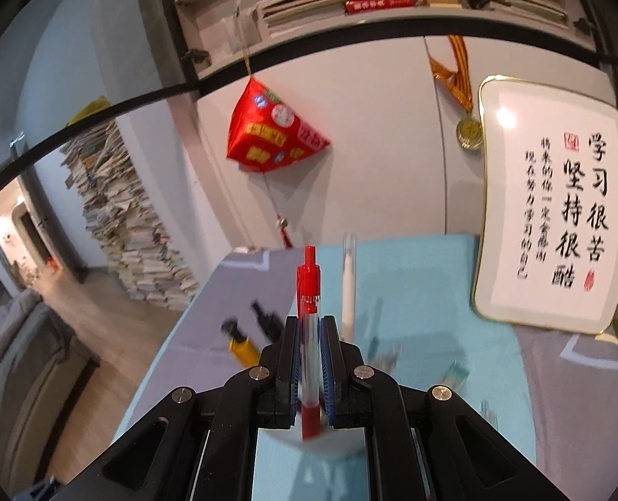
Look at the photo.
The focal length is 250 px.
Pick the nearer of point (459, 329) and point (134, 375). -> point (459, 329)
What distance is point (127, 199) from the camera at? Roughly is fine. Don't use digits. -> eighty-one centimetres
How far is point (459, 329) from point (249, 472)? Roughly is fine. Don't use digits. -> twenty-three centimetres
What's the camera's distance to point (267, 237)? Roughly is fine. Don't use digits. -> sixty-nine centimetres
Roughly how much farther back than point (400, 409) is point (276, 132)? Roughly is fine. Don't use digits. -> thirty-four centimetres
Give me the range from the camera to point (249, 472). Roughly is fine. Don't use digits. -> four centimetres
